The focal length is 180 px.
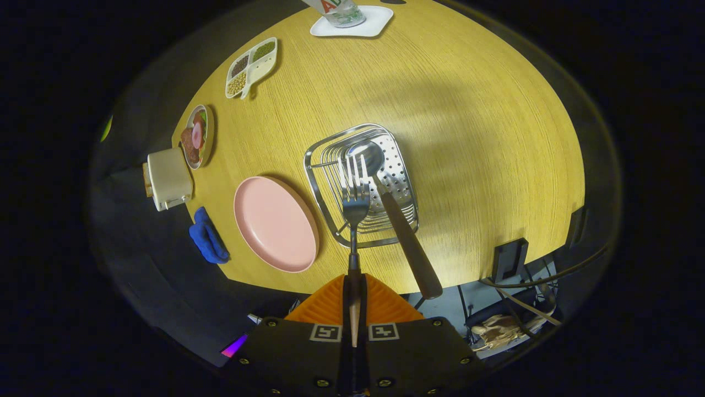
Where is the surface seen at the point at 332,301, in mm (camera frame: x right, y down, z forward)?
(-16, 72, 94)

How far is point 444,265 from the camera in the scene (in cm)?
23.1

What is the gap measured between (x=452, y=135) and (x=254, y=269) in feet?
1.850

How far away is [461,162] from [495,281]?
216mm

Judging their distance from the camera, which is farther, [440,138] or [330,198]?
[330,198]

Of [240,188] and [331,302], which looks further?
[240,188]

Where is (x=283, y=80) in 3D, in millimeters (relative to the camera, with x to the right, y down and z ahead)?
(-128, -239, 214)

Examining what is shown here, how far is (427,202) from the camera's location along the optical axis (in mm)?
214

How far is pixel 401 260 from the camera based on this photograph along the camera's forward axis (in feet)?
0.833

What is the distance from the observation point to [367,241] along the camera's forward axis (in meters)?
0.262

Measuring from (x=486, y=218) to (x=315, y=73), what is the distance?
0.348 m

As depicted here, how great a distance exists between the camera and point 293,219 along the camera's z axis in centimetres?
28.5

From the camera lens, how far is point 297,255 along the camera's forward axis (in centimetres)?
30.5

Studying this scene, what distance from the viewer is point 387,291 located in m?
0.106

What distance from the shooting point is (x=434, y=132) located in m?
0.184

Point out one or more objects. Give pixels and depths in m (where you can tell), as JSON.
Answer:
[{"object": "wire cutlery holder", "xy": [316, 165]}, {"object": "white coaster", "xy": [374, 25]}, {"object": "fork", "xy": [354, 207], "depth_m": 0.153}, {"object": "desk", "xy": [468, 138], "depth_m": 0.172}, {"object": "cream toaster", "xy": [168, 180]}, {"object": "glass", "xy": [342, 10]}]

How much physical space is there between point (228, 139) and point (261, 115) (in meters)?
0.119

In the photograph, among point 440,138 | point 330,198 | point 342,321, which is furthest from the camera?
point 330,198
